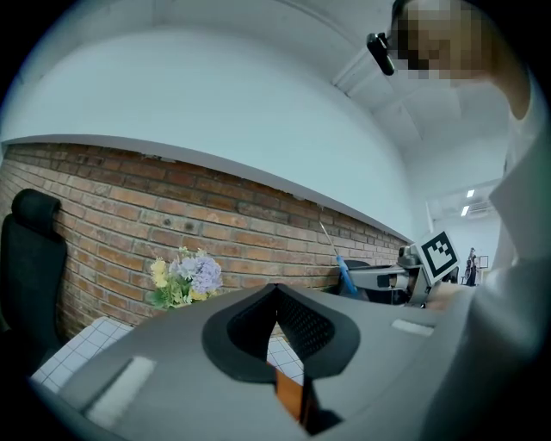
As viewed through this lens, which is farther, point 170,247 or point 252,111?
point 252,111

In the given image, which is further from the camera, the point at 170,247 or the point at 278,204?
the point at 278,204

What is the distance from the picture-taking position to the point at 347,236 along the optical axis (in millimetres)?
767

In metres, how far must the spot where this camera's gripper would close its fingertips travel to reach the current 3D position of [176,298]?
0.294

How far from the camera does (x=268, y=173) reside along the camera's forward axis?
0.437 metres

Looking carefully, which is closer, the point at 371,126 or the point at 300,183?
the point at 300,183

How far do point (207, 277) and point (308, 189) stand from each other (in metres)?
0.454

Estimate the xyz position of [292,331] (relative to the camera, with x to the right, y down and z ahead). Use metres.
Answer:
(0.013, 0.083, 0.079)

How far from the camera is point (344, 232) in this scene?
75.9 centimetres

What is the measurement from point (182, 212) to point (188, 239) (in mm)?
103

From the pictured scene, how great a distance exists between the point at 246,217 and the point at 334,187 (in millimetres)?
422

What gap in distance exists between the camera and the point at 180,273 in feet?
0.712

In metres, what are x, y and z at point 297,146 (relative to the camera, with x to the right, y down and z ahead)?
(0.095, -0.311, 0.506)

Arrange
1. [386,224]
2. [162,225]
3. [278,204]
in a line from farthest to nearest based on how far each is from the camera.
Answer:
[386,224]
[278,204]
[162,225]

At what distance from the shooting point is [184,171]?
1.410ft

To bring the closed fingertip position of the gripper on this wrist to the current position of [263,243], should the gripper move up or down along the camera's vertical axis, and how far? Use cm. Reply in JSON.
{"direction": "down", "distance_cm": 4.4}

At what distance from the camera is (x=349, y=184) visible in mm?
634

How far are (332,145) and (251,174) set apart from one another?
1.654 feet

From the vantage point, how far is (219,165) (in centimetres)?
41.3

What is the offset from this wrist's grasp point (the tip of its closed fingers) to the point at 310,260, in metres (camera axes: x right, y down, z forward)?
(0.168, 0.150, 0.510)

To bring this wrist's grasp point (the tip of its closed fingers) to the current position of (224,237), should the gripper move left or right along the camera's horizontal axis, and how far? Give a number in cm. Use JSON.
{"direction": "left", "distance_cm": 20.0}

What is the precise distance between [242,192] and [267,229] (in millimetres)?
187

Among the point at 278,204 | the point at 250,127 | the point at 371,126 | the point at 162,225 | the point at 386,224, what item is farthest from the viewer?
the point at 371,126

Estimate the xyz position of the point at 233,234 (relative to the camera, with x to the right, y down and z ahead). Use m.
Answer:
(-0.159, 0.057, 0.486)

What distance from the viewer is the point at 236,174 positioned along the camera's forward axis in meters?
0.460

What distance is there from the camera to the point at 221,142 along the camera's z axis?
1.217 ft

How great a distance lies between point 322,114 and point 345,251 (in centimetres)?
87.8
